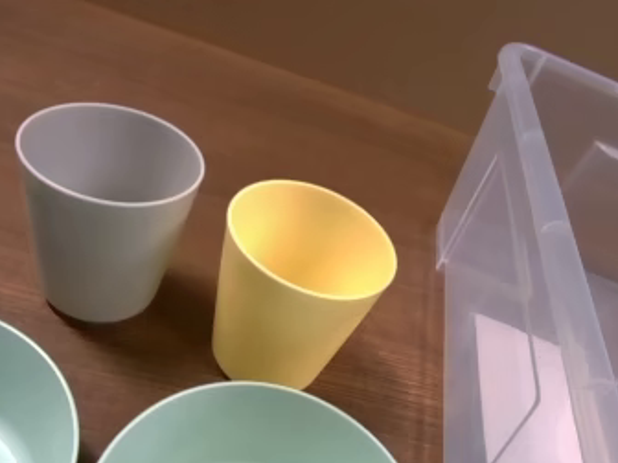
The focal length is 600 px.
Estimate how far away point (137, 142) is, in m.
0.288
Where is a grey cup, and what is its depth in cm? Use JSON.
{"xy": [113, 168], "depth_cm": 29.3}
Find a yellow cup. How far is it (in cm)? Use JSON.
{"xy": [309, 259], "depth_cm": 30.1}
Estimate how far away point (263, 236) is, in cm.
28.5
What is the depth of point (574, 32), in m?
0.544
